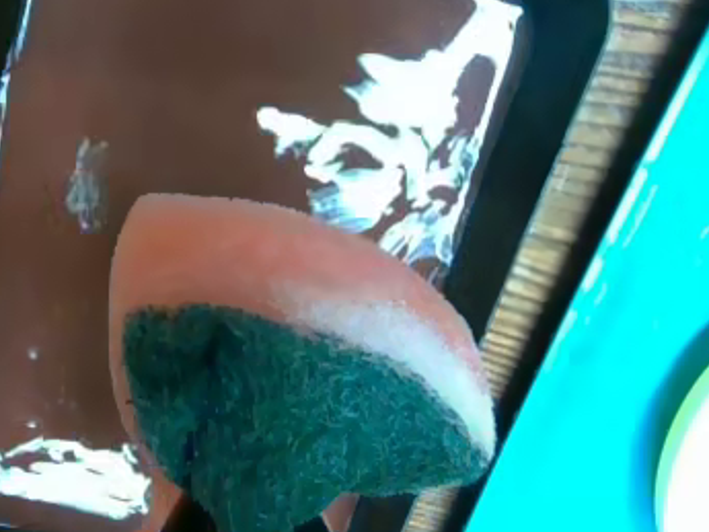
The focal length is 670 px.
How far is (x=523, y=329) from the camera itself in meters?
0.273

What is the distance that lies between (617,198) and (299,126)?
0.402 feet

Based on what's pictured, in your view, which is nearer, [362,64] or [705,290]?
[362,64]

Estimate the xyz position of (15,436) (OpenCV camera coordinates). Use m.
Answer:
(-0.133, 0.067, 0.243)

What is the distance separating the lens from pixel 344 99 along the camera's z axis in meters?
0.238

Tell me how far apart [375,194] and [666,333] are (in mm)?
129

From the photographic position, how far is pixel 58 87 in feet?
0.719

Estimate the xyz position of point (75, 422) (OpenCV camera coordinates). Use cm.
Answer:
(-10.9, 6.1, 24.6)

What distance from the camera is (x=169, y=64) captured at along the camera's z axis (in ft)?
0.735

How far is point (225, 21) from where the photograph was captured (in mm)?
224

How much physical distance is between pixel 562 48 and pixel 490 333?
10.6 cm

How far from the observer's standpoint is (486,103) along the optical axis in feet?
0.808

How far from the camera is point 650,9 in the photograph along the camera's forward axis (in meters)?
0.255

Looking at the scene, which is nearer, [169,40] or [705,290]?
[169,40]

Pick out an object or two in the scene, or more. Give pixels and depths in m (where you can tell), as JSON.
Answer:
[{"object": "small tray", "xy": [198, 91], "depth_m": 0.228}, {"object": "sponge", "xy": [290, 399]}]

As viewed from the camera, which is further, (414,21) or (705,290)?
(705,290)

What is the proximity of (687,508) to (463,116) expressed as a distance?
188 mm

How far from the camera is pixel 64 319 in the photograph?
237 millimetres
